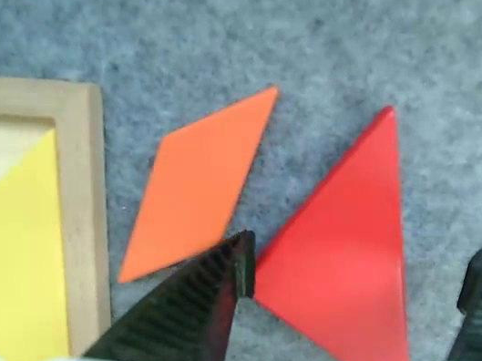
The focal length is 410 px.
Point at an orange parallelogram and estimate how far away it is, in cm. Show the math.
Pixel: (197, 184)
Edges: (152, 167), (238, 200)
Size in pixels = sqrt((238 - 152)^2 + (200 - 167)^2) = 92 px
Real size ≈ 2.6 cm
Distance = focal length * real size / size in pixels = 410 * 2.6 / 92 = 11.6 cm
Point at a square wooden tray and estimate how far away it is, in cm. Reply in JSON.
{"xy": [85, 211], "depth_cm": 11.8}
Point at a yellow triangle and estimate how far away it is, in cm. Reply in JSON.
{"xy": [20, 240], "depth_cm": 12.1}
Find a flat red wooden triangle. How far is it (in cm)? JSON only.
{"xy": [358, 211], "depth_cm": 11.3}
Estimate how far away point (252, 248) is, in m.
0.12
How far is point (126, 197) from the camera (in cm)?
12.7
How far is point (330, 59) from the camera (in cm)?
11.4
